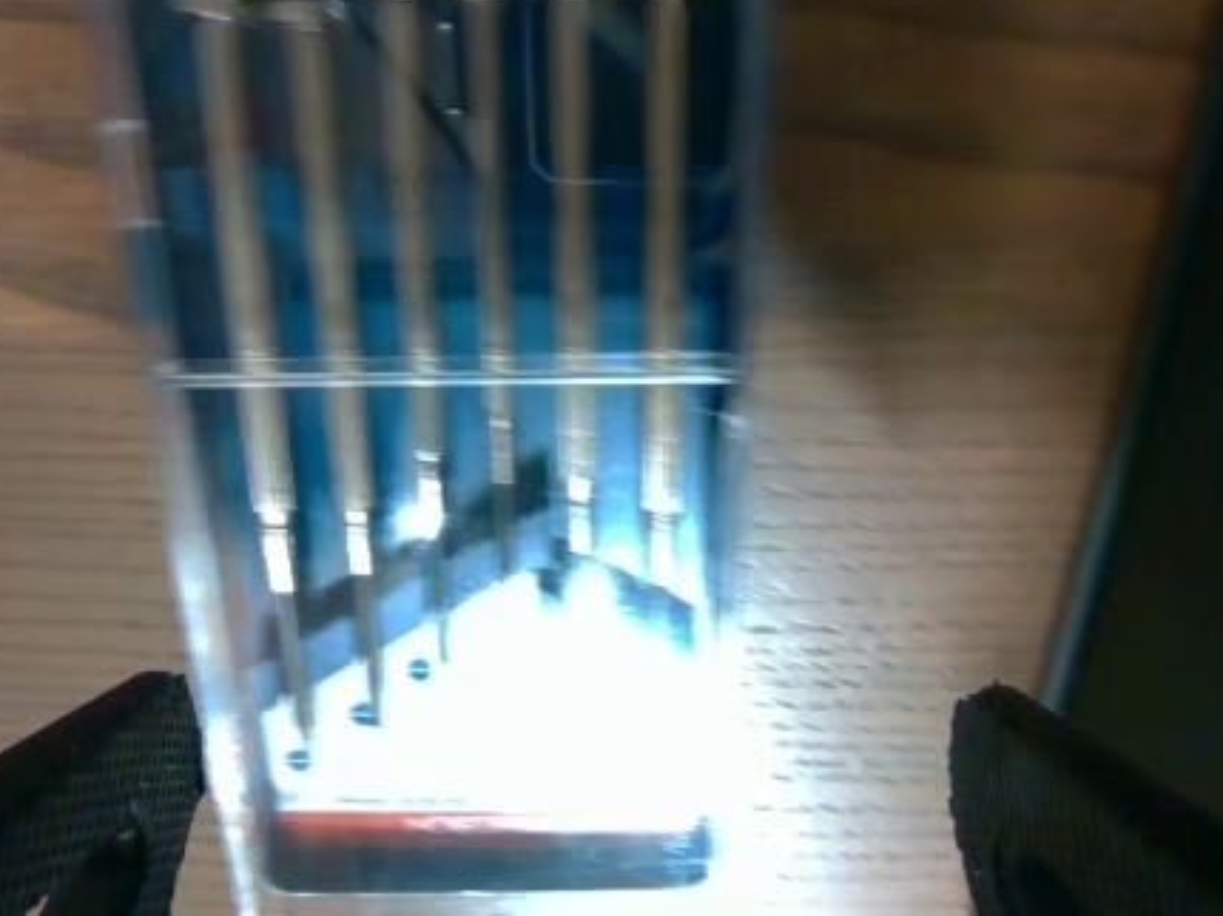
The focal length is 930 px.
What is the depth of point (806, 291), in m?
0.119
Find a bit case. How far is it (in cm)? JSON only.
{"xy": [436, 129], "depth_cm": 10.8}
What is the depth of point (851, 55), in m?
0.109
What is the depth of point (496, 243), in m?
0.112
